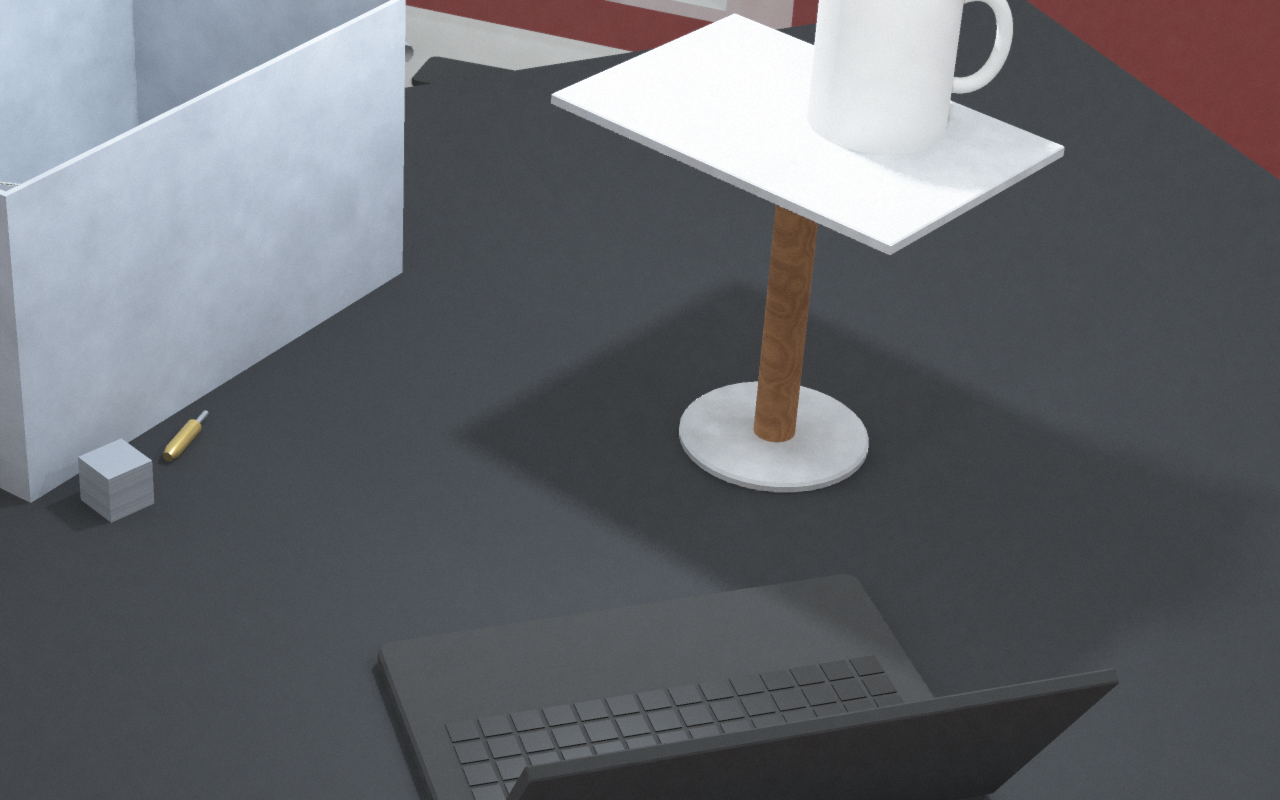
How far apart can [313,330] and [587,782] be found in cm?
69.0

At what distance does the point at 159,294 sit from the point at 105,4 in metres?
0.343

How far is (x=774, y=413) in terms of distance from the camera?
68.21 inches

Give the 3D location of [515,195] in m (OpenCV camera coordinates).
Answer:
(-0.097, -0.160, 2.033)

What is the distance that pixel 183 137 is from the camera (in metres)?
1.652

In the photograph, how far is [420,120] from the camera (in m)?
2.132

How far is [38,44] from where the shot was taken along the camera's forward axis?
1885 mm

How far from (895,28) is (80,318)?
536 millimetres

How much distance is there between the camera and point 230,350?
177.4cm

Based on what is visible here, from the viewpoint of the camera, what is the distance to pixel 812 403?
178.8 centimetres

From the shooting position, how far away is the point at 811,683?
152.2 centimetres

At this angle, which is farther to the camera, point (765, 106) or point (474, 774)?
point (765, 106)

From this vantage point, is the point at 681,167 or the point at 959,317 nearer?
the point at 959,317

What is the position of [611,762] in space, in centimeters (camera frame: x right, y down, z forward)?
(-1.3, 17.0, 121.7)

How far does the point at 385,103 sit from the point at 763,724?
577 mm

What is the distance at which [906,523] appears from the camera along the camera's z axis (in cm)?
168.8

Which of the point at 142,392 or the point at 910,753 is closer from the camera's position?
the point at 910,753
